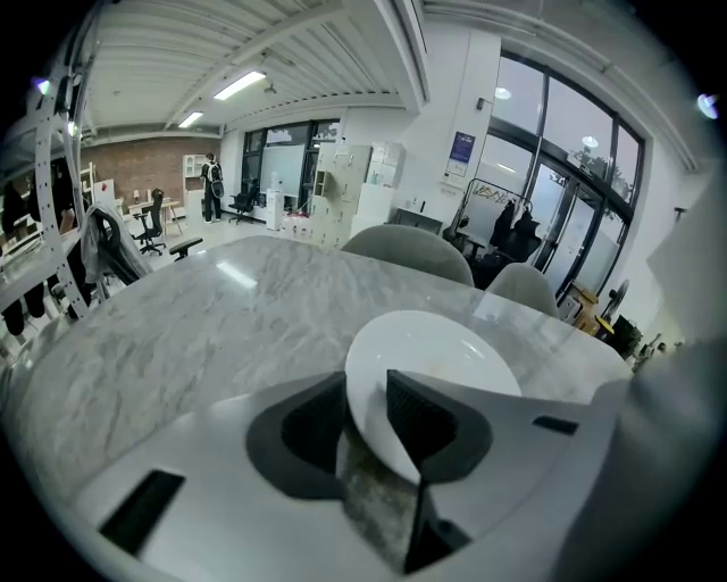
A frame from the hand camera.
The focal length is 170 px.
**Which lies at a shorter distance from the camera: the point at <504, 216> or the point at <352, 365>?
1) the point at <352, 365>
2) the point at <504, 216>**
1

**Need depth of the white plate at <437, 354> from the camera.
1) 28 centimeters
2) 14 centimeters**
2

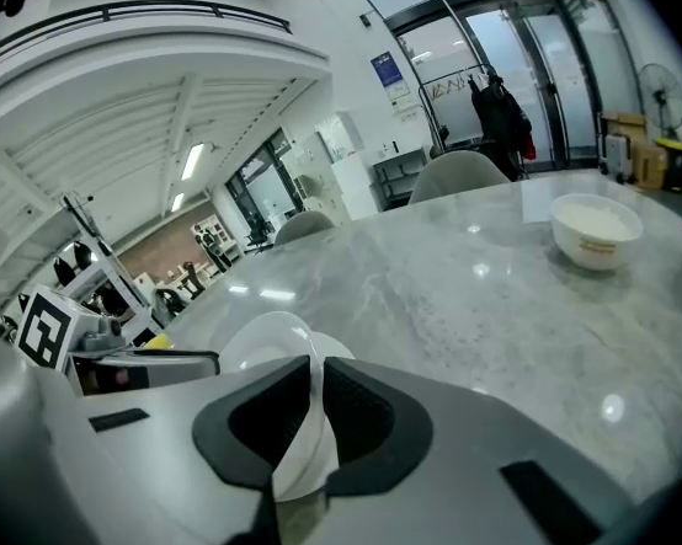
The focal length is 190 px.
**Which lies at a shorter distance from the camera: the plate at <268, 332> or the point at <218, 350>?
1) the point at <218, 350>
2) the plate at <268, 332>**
2

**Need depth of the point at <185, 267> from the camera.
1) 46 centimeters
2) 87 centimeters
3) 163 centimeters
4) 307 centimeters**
4

